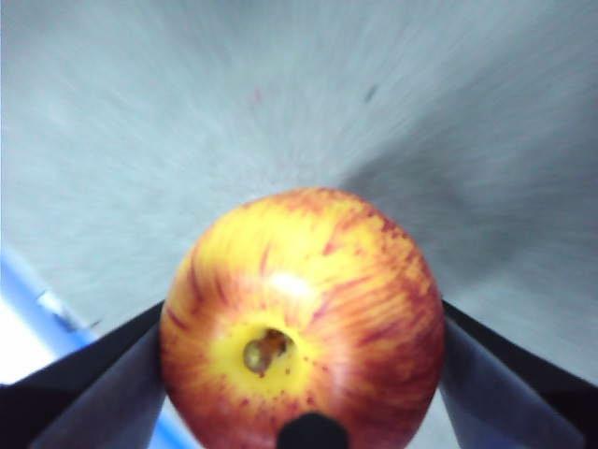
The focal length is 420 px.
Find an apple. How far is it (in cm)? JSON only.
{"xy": [302, 309], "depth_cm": 8.2}
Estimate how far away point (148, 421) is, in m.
0.100
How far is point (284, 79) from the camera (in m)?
0.184
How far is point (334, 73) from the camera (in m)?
0.180
